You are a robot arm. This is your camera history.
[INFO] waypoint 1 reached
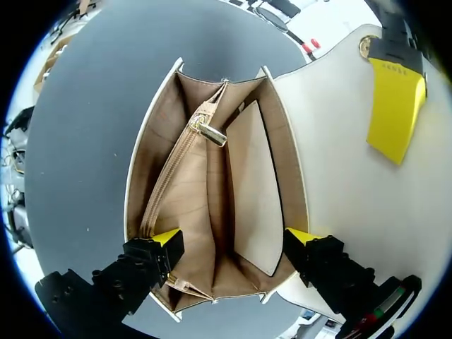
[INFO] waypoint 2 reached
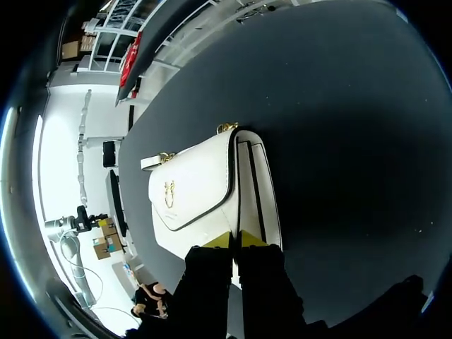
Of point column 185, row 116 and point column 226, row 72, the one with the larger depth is point column 185, row 116.
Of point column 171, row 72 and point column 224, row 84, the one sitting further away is point column 171, row 72.
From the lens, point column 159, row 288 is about 165.8 centimeters away.
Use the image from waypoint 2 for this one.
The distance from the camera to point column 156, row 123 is 30.9 centimeters.
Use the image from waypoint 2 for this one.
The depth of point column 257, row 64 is 14.5 centimeters.
